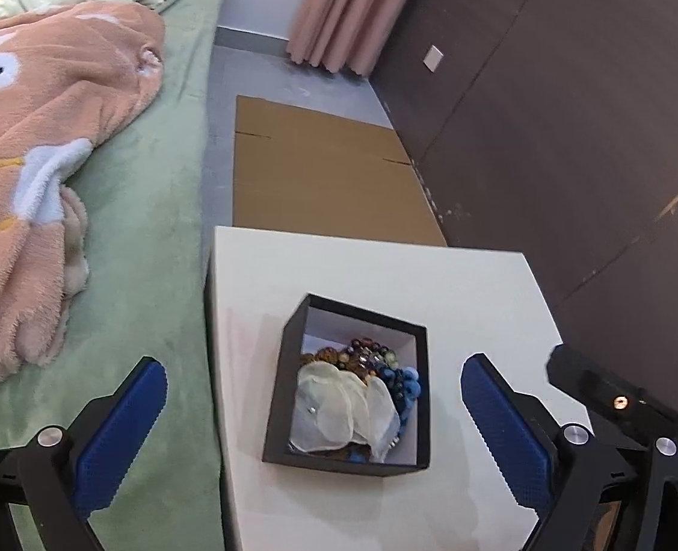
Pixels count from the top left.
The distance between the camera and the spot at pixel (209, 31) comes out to 59.1 centimetres.
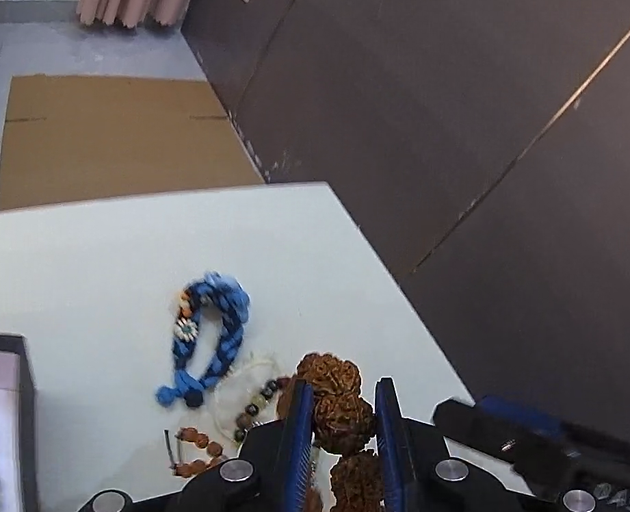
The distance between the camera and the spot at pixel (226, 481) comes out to 7.3 centimetres.
